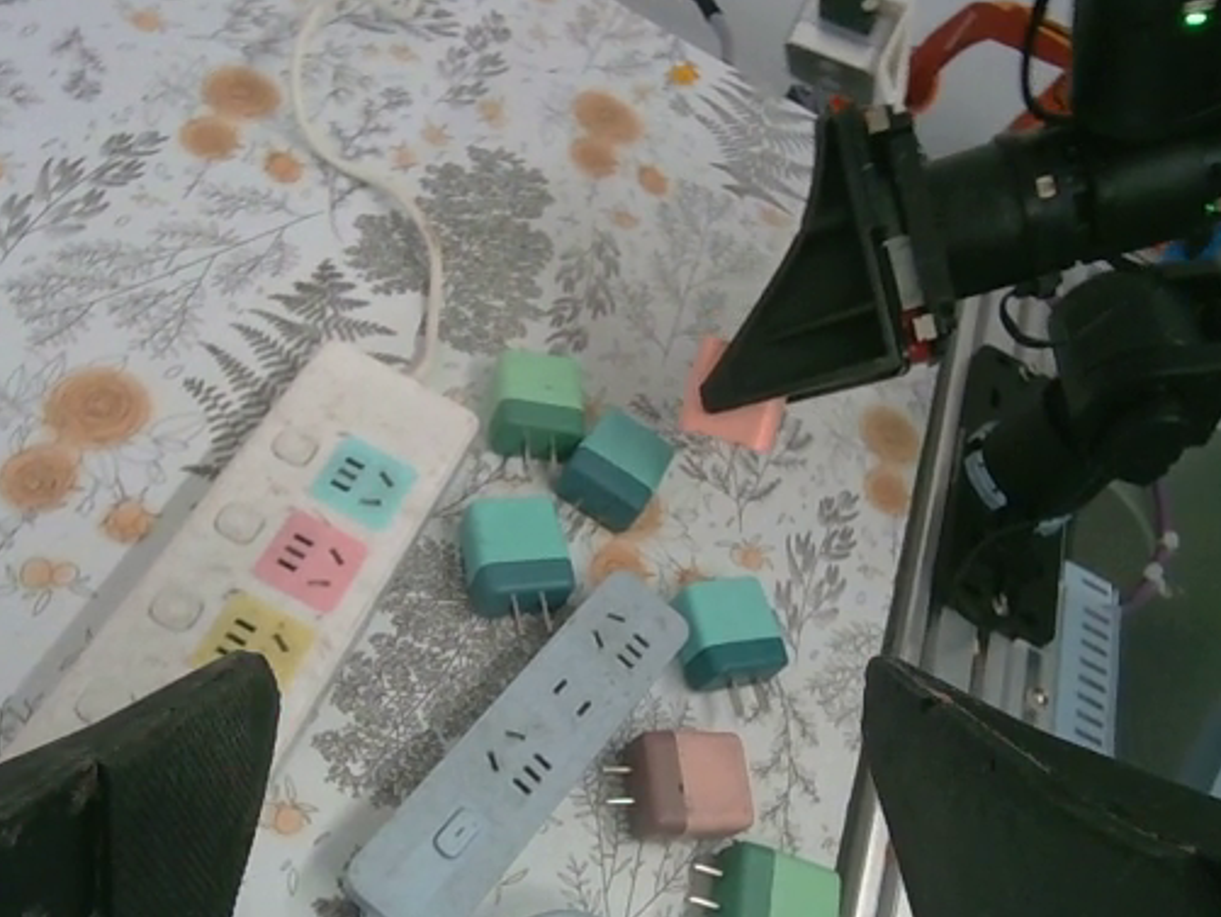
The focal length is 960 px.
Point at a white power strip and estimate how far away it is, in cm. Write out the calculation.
Position in the image: (278, 570)
Edges: (179, 535), (340, 660)
Apparent size = sqrt((340 - 179)**2 + (660 - 535)**2) = 204 px
Real size ~ 7.8 cm
Depth = focal length * real size / apparent size = 960 * 7.8 / 204 = 36.7 cm
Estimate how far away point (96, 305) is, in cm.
42.7
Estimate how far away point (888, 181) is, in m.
0.360
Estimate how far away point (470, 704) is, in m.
0.396
